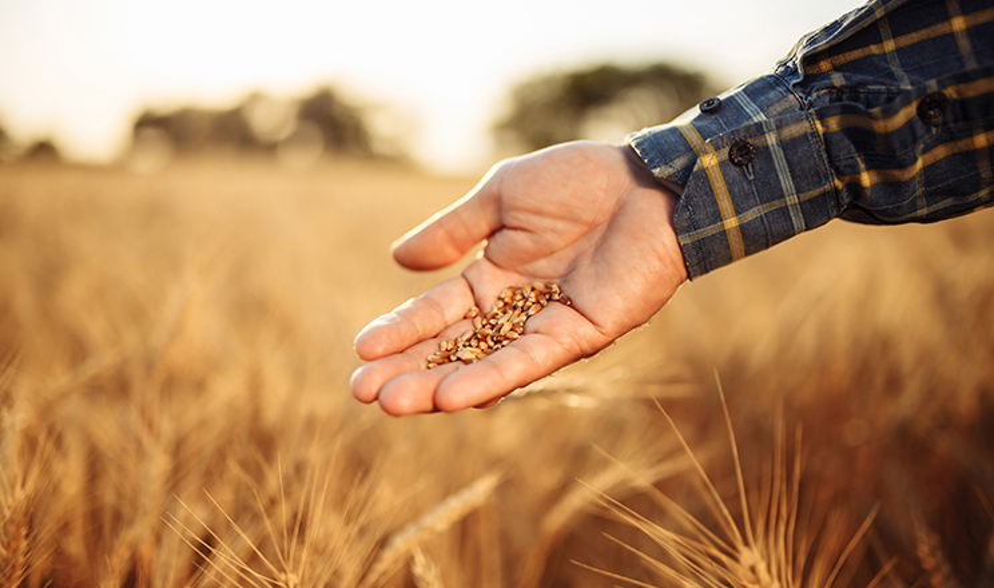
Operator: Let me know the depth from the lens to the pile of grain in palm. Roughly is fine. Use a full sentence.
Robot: The distance between the lens and the pile of grain in palm is 262 mm.
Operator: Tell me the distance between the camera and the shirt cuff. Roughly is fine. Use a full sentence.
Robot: The shirt cuff sits 243 mm from the camera.
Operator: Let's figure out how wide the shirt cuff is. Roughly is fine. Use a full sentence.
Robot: The span of the shirt cuff from edge to edge is 64 mm.
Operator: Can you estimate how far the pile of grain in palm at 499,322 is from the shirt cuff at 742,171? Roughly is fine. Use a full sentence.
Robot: The direct distance between the shirt cuff at 742,171 and the pile of grain in palm at 499,322 works out to 116 mm.
